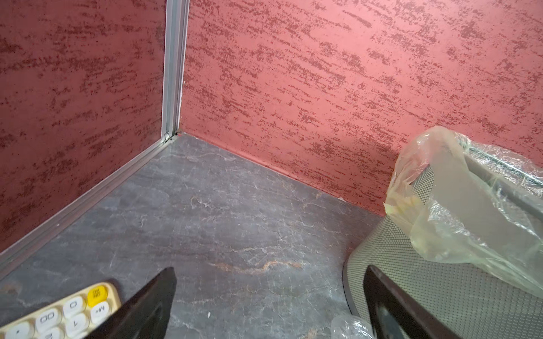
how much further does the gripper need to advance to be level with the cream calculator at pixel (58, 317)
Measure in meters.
0.051 meters
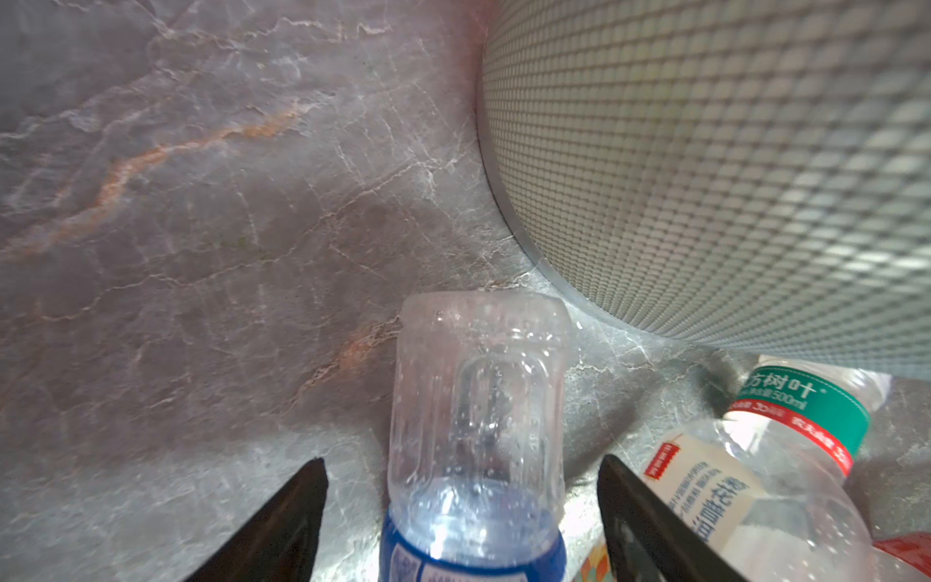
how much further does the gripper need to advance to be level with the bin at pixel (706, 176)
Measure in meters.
0.014 meters
